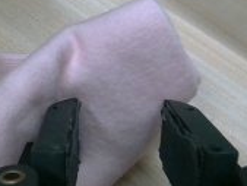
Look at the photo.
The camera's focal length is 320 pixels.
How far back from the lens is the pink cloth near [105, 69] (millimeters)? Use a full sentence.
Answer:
The pink cloth near [105, 69] is at a depth of 89mm.
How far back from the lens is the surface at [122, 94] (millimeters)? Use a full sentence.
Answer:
The surface at [122, 94] is at a depth of 91mm.
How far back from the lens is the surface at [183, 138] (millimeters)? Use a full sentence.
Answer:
The surface at [183, 138] is at a depth of 77mm.
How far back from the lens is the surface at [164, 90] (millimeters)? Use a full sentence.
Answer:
The surface at [164, 90] is at a depth of 94mm.
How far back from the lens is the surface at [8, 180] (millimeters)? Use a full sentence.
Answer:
The surface at [8, 180] is at a depth of 62mm.
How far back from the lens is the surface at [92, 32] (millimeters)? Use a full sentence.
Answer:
The surface at [92, 32] is at a depth of 88mm.
